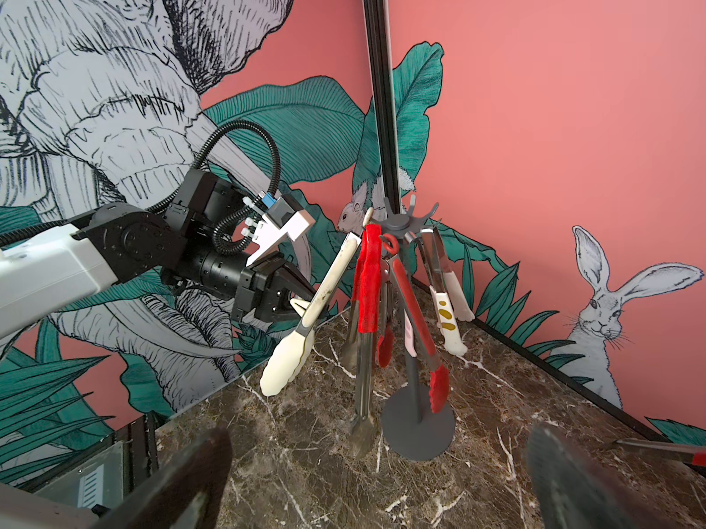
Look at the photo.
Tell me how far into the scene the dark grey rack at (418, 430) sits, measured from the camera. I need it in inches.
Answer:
approx. 21.4 in
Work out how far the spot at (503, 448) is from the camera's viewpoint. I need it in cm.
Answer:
approx. 49.5 cm
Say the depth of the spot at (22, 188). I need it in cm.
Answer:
approx. 45.9 cm
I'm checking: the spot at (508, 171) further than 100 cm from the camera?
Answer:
nope
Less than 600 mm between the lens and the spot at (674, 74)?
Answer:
yep
